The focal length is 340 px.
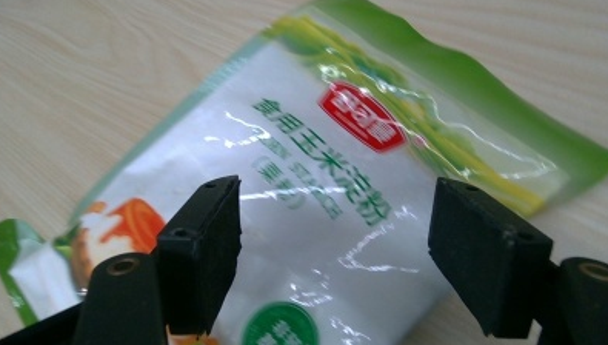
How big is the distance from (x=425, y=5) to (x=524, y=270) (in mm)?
150

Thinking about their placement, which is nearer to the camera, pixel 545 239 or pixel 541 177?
pixel 545 239

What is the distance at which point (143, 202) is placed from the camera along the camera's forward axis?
0.122 m

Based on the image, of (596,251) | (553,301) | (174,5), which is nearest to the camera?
(553,301)

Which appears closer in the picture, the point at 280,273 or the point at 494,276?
the point at 494,276

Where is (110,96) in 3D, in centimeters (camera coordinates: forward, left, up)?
(19.8, 11.6, 4.5)

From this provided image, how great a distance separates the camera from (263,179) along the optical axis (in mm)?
129

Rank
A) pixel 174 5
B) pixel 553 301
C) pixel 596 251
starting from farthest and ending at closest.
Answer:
pixel 174 5 > pixel 596 251 > pixel 553 301

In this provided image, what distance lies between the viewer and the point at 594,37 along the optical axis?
0.146 meters

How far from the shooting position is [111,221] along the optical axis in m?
0.118

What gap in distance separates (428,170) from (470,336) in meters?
0.063

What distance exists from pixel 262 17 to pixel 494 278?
17.8 centimetres

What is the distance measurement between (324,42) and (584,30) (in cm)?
11.5

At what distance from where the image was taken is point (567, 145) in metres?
0.133

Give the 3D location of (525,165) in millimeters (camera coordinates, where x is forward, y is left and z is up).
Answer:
(133, -88, 3)

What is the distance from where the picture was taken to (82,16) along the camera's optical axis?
22.9cm

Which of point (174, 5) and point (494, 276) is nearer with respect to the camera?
point (494, 276)

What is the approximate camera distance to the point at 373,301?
0.120m

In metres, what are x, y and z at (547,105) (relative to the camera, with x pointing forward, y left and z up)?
(0.141, -0.103, 0.028)

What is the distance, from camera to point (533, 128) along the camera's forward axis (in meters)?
0.138

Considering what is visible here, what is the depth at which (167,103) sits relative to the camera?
0.612 ft

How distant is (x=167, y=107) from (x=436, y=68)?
0.141 m

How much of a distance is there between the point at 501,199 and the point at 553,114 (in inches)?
1.77
